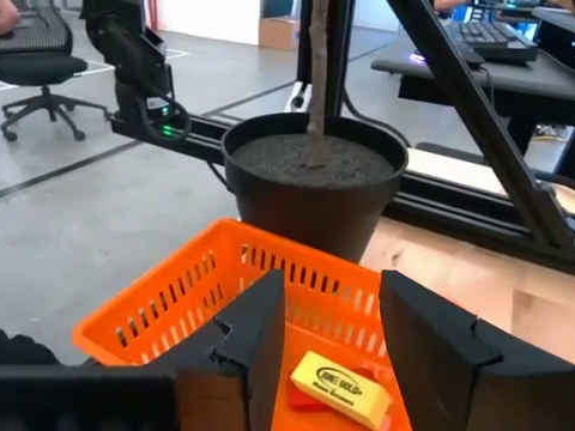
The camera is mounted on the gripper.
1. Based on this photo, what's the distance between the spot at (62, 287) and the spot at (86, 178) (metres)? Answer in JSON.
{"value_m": 0.73}
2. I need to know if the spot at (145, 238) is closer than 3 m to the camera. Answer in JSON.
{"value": true}
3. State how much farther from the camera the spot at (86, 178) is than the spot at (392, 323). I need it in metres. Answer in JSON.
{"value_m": 1.73}
